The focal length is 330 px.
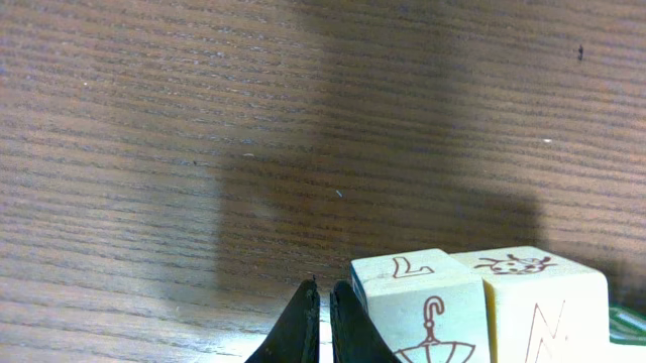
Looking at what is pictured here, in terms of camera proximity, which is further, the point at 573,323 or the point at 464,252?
the point at 464,252

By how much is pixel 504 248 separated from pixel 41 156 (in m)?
0.152

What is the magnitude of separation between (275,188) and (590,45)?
0.118 m

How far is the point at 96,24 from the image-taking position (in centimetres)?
10.0

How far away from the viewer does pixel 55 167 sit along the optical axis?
10.1 centimetres

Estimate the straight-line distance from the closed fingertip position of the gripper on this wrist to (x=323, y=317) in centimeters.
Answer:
1.9

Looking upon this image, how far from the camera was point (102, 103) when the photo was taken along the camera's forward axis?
0.101 m

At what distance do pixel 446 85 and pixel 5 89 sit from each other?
0.453 ft

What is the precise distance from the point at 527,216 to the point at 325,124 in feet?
0.251

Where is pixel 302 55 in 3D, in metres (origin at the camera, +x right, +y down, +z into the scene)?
(-0.007, -0.041, 0.105)

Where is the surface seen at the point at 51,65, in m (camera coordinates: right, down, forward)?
(-0.084, -0.036, 0.100)

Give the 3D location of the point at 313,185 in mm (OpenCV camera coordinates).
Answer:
(-4, 1, 107)

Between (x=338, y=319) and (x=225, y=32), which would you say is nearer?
(x=338, y=319)

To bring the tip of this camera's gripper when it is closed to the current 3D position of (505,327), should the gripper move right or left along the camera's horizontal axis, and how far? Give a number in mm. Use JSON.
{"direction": "right", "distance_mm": 46}

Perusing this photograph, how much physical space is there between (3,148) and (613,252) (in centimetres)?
20.5

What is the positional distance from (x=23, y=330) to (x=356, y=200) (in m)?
0.114

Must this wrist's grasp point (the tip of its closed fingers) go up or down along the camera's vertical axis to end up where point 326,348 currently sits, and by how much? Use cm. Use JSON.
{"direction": "down", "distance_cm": 2.4}

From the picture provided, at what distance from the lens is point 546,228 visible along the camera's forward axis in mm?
113

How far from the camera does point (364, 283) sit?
0.284ft

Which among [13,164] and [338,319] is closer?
[338,319]

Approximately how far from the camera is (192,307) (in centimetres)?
10.6

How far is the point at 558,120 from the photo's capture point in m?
0.112

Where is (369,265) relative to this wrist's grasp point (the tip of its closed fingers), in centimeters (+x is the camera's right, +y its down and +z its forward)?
(1.4, -0.8, 0.4)

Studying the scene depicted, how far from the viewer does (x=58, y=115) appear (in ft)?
0.330

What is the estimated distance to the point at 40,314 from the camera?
10.3cm
